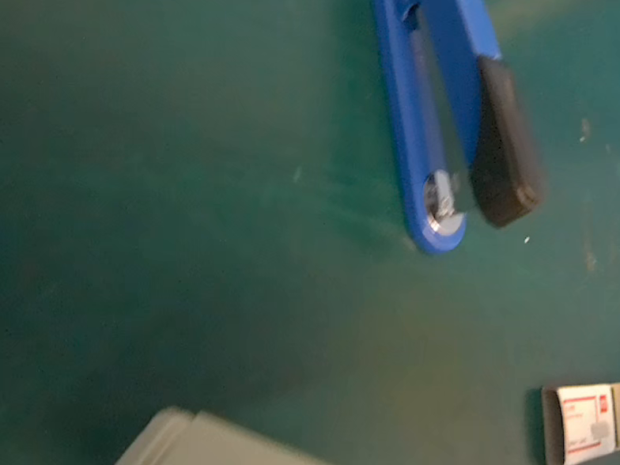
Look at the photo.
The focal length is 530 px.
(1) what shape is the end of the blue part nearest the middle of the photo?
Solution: rounded
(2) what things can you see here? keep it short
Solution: a stapler, a small box and a pale object at the bottom edge
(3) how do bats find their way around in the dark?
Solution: most bats use echolocation, making high-pitched sounds and listening for the echoes.
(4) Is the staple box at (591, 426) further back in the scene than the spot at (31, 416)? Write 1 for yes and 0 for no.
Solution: 1
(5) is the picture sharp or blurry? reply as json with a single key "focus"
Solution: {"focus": "blurry"}
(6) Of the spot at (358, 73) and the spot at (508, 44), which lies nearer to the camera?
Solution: spot at (358, 73)
